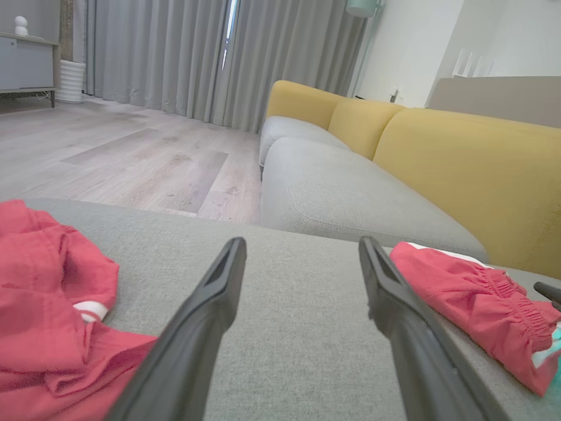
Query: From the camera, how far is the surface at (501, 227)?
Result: Approximately 73.0 centimetres
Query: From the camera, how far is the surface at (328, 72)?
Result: Approximately 339.6 centimetres
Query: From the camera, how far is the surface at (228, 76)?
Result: Approximately 337.0 centimetres
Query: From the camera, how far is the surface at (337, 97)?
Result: Approximately 273.6 centimetres
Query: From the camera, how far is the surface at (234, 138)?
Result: Approximately 292.4 centimetres
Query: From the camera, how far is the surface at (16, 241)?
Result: Approximately 22.8 centimetres
